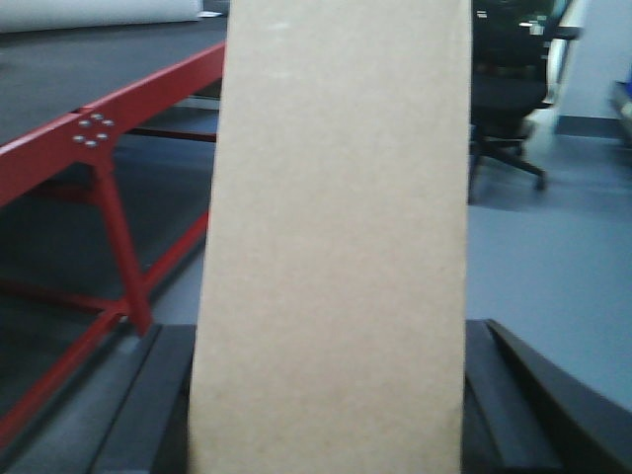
How far do you reckon pixel (607, 255) is from pixel (509, 453)?
A) 497 cm
B) 329 cm
C) 144 cm
D) 218 cm
=> D
Between pixel (509, 453) and pixel (624, 347), what's closest to the camera?
A) pixel (624, 347)
B) pixel (509, 453)
=> B
How far off is pixel (609, 365) from whoever took this picture?
A) 264 cm
B) 485 cm
C) 143 cm
D) 78 cm
=> C
I'd like the distance from the camera to pixel (607, 255).
A) 390 cm
B) 785 cm
C) 194 cm
=> C
Can you tell how far pixel (534, 228) is from the camera?
A) 378 cm
B) 675 cm
C) 1206 cm
D) 212 cm
=> D
From this vantage point, how far off is pixel (504, 255)?
A) 48 cm
B) 392 cm
C) 194 cm
D) 96 cm
=> C
the depth at pixel (215, 189)?
A) 9 cm
B) 4 cm
=> A
